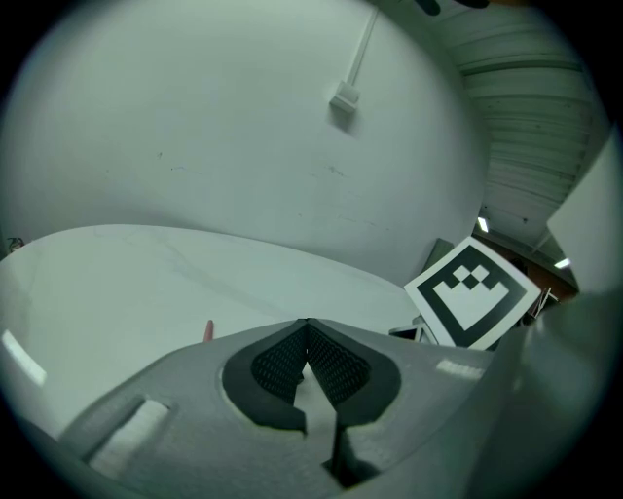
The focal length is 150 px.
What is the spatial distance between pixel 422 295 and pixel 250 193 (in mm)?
499

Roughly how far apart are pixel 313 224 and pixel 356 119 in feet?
1.467

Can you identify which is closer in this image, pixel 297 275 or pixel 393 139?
pixel 297 275

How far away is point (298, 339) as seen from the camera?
0.091 metres

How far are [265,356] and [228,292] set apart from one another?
217 mm

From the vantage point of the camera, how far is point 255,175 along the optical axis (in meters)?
0.430

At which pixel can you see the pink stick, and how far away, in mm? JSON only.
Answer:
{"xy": [208, 331], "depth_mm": 154}

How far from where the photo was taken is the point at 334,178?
0.512m

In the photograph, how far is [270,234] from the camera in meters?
0.517

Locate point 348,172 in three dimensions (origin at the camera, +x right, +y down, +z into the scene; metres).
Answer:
(0.152, -0.289, 0.517)

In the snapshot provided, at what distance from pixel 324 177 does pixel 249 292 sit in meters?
0.446

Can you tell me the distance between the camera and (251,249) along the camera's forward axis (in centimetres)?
42.8

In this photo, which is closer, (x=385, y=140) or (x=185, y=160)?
(x=185, y=160)

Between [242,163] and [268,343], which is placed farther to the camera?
[242,163]

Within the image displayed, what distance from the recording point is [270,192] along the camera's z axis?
0.465 m

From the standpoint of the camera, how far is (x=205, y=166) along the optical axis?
1.212 feet

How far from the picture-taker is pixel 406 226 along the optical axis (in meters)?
0.733

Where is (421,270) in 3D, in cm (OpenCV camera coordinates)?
(87.9, 18.0, 97.8)
